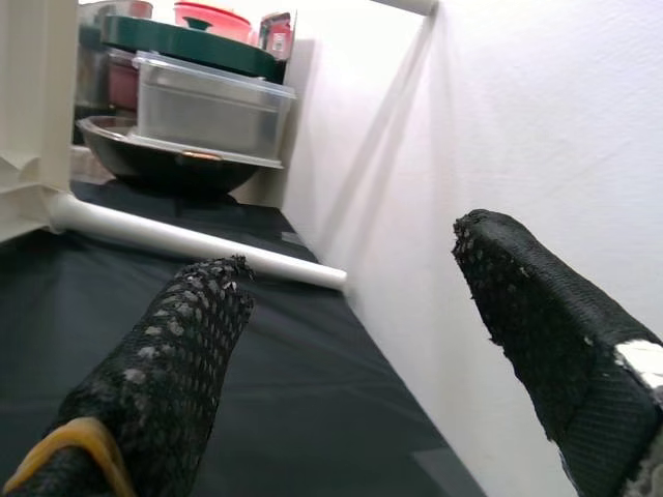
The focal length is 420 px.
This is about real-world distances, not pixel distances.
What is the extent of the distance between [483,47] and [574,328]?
0.406 meters

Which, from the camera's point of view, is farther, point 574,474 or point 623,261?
point 623,261

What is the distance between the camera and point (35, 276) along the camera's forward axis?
0.427 m

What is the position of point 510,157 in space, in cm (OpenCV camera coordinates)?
(15.4, -7.4, 36.2)

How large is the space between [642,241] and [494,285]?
24.1 centimetres

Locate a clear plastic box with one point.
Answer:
(208, 105)

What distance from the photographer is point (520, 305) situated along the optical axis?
7.6 centimetres

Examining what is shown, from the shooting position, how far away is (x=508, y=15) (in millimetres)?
375

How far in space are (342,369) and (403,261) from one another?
0.470 ft

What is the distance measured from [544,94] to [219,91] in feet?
1.970

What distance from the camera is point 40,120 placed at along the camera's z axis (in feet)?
1.431

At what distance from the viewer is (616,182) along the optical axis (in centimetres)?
27.9

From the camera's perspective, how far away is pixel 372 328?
53.9 cm

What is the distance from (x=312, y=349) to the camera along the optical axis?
18.37 inches

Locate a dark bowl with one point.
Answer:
(155, 166)

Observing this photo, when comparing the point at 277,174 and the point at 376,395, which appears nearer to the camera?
the point at 376,395

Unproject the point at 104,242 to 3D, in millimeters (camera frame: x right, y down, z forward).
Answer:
(-294, 0, 540)

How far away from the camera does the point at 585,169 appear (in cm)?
29.9

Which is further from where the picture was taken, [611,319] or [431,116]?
[431,116]
